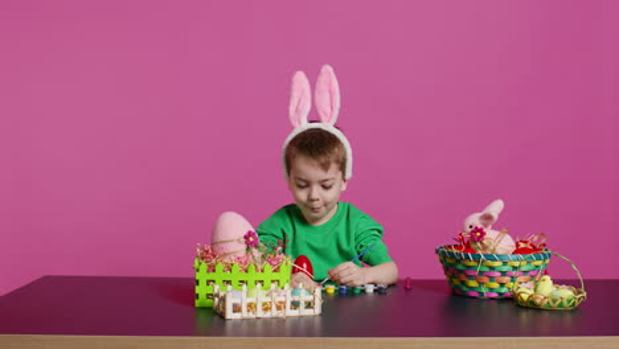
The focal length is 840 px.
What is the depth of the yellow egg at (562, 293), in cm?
188.2
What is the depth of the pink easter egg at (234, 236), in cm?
201.4
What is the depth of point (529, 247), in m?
2.14
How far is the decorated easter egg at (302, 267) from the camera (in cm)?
224.6
